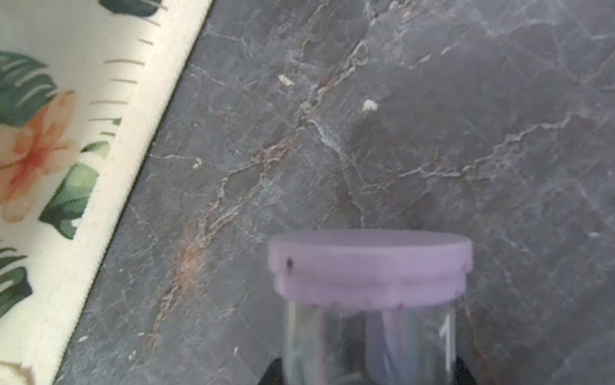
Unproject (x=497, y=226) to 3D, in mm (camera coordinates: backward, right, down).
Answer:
(-91, 49, 8)

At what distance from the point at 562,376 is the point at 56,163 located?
15.6 centimetres

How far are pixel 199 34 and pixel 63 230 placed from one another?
0.081 m

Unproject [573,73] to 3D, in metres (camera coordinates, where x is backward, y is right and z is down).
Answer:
(-0.083, 0.066, -0.027)

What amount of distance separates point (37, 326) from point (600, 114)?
0.195m

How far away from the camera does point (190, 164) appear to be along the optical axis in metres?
0.138

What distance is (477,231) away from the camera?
93 mm

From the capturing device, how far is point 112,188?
147mm

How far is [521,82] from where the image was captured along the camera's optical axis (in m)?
0.089

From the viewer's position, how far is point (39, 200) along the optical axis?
0.456ft

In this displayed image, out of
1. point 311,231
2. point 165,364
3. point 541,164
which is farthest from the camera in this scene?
point 165,364

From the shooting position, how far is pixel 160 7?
132mm

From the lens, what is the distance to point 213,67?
0.135m

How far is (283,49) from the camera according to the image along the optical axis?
123 millimetres

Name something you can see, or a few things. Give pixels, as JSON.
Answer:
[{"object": "purple hourglass", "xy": [369, 265]}]

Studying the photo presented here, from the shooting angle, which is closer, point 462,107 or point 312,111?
point 462,107

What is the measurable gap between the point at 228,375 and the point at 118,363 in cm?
4.6
